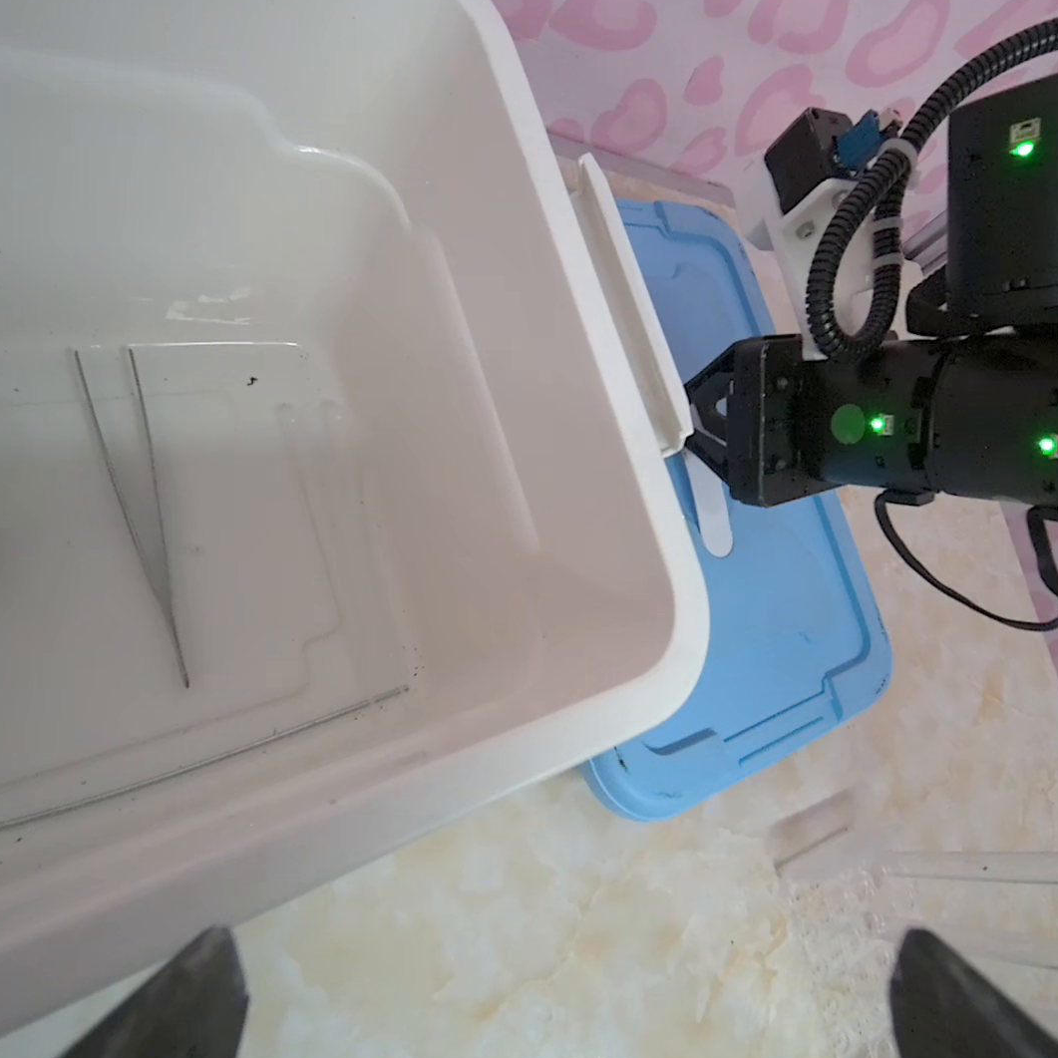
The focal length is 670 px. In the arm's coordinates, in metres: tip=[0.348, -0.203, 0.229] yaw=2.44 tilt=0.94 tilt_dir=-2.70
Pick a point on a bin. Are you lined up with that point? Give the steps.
Bin: at (622, 567)
Where the gripper would land if lowered straight down: (288, 894)
Gap right in the image ≈ 0.056 m
Gap up in the image ≈ 0.088 m
Image right, in the arm's axes = (cos(yaw), sin(yaw)) = (cos(2.44), sin(2.44)) = (-0.764, 0.645)
Image up, in the arm's axes = (-sin(yaw), cos(yaw)) = (-0.645, -0.764)
Move = gap right × image right + gap up × image up = 0.056 × (-0.764, 0.645) + 0.088 × (-0.645, -0.764) = (-0.100, -0.031) m
Goal = tip + move = (0.348, -0.203) + (-0.100, -0.031) = (0.248, -0.234) m
Length of the move = √((-0.100)² + (-0.031)²) = 0.105 m
Lined up (within 0.02 m)? 0.105 ≥ 0.02, so no
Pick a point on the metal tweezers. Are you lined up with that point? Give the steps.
Metal tweezers: at (158, 562)
Where the gripper would land if lowered straight down: (288, 894)
Gap right in the image ≈ -0.067 m
Gap up in the image ≈ 0.121 m
Image right, in the arm's axes = (cos(yaw), sin(yaw)) = (cos(2.44), sin(2.44)) = (-0.764, 0.645)
Image up, in the arm's axes = (-sin(yaw), cos(yaw)) = (-0.645, -0.764)
Move = gap right × image right + gap up × image up = -0.067 × (-0.764, 0.645) + 0.121 × (-0.645, -0.764) = (-0.027, -0.136) m
Goal = tip + move = (0.348, -0.203) + (-0.027, -0.136) = (0.321, -0.339) m
Length of the move = √((-0.027)² + (-0.136)²) = 0.139 m
Lined up (within 0.02 m)? 0.139 ≥ 0.02, so no
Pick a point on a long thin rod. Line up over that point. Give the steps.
Long thin rod: at (45, 814)
Where the gripper would land if lowered straight down: (288, 894)
Gap right in the image ≈ -0.086 m
Gap up in the image ≈ 0.028 m
Image right, in the arm's axes = (cos(yaw), sin(yaw)) = (cos(2.44), sin(2.44)) = (-0.764, 0.645)
Image up, in the arm's axes = (-sin(yaw), cos(yaw)) = (-0.645, -0.764)
Move = gap right × image right + gap up × image up = -0.086 × (-0.764, 0.645) + 0.028 × (-0.645, -0.764) = (0.048, -0.077) m
Goal = tip + move = (0.348, -0.203) + (0.048, -0.077) = (0.396, -0.280) m
Length of the move = √(0.048² + (-0.077)²) = 0.091 m
Already lined up (within 0.02 m)? 0.091 ≥ 0.02, so no
